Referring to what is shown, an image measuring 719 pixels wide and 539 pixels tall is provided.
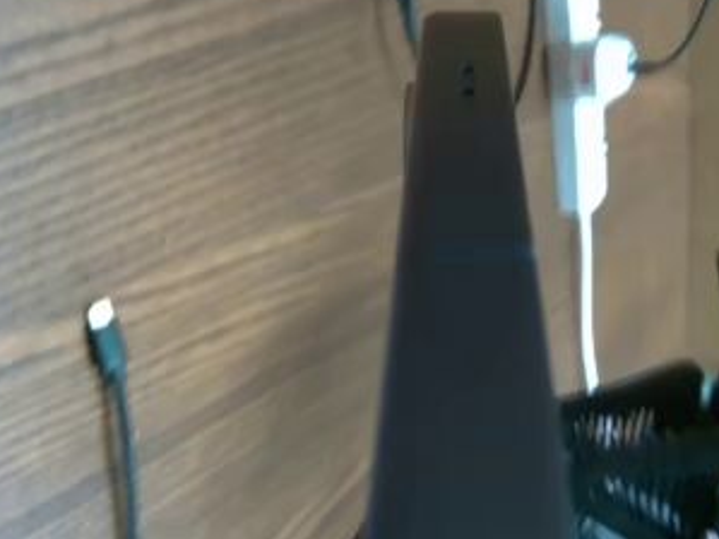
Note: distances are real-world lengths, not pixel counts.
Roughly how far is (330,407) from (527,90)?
30.6cm

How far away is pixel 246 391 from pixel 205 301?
5.7 centimetres

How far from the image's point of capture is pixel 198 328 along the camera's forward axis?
15.27 inches

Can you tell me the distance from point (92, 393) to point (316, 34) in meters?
0.212

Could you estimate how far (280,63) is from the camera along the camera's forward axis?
407 millimetres

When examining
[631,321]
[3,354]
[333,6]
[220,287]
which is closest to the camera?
[3,354]

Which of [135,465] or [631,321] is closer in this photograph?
[135,465]

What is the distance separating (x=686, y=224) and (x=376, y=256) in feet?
2.183

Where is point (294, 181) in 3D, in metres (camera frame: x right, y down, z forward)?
(-0.033, -0.047, 0.424)

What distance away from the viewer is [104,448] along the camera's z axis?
0.357 metres

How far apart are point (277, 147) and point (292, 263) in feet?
0.206

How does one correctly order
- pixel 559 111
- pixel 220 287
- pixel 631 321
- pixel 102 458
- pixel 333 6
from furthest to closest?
pixel 631 321 → pixel 559 111 → pixel 333 6 → pixel 220 287 → pixel 102 458

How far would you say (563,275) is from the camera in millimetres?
705

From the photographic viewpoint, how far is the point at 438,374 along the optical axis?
0.079 meters

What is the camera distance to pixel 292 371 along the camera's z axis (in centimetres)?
44.2

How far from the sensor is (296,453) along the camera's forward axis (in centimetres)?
45.2

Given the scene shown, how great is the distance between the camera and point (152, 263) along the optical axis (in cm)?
36.3

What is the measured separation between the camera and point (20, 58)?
30.8cm

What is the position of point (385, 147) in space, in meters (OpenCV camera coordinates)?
(0.018, -0.075, 0.481)

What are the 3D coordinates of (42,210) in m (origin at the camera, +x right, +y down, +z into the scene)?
(-0.121, -0.023, 0.322)

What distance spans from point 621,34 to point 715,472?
23.27 inches

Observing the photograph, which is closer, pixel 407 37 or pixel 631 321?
pixel 407 37

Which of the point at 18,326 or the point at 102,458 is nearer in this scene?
the point at 18,326
